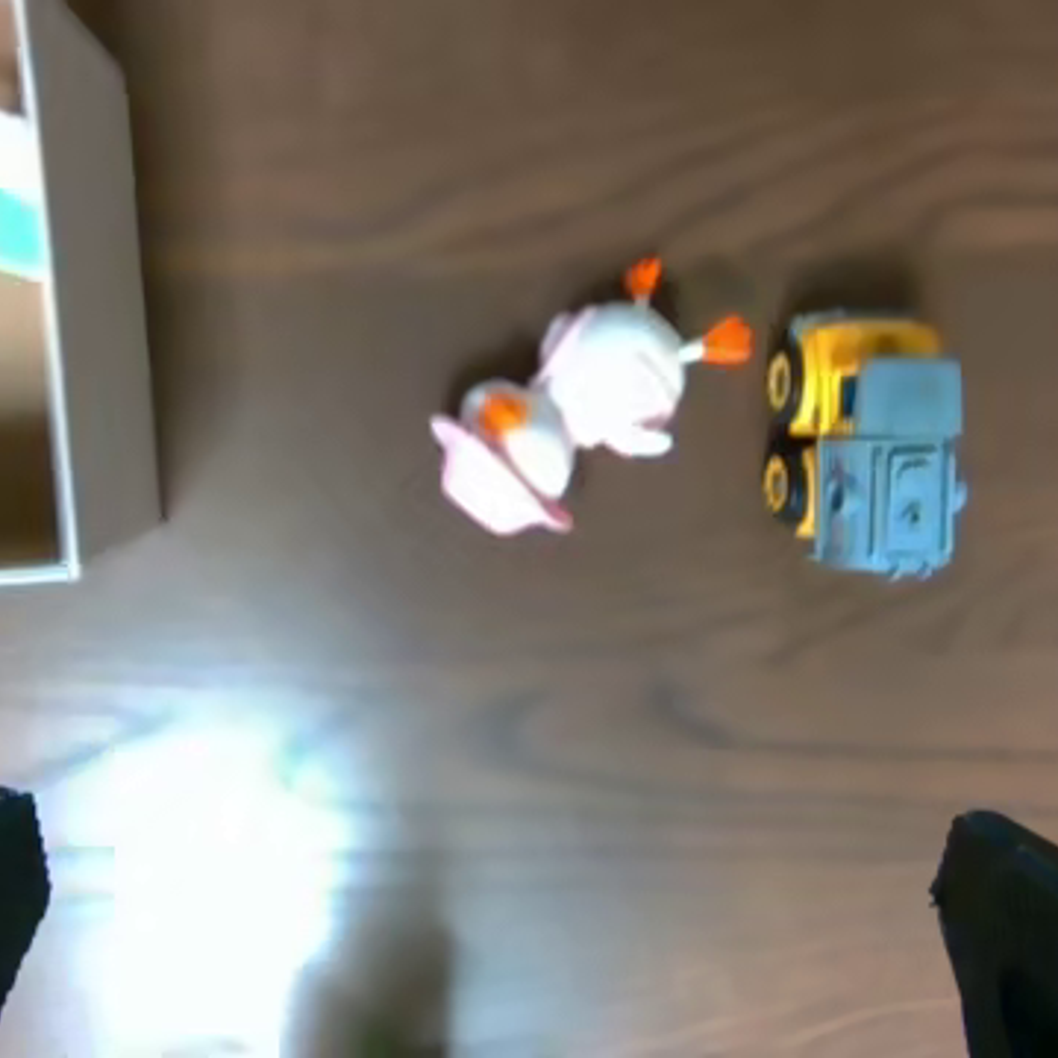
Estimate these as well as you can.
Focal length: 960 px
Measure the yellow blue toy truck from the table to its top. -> It stands 0.070 m high.
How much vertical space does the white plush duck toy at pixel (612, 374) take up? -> It stands 0.055 m high.
